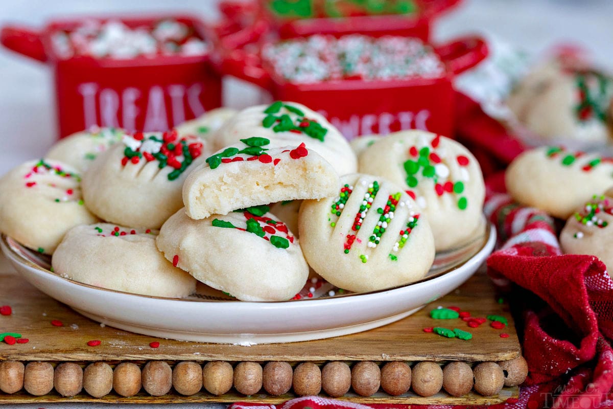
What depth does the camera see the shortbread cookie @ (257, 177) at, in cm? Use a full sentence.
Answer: From the lens, the shortbread cookie @ (257, 177) is about 34.8 cm away.
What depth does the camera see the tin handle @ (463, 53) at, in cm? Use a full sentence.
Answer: From the lens, the tin handle @ (463, 53) is about 51.5 cm away.
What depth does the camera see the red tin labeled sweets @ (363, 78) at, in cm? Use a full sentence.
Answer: From the lens, the red tin labeled sweets @ (363, 78) are about 47.0 cm away.
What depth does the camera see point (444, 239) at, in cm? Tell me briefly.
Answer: From the lens, point (444, 239) is about 38.4 cm away.
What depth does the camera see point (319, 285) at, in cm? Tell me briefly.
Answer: From the lens, point (319, 285) is about 36.9 cm away.
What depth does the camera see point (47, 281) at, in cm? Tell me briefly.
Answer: From the lens, point (47, 281) is about 35.2 cm away.
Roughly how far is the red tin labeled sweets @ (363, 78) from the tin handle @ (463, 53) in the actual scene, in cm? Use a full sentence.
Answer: The 3D distance between the red tin labeled sweets @ (363, 78) and the tin handle @ (463, 53) comes to 7.0 cm.
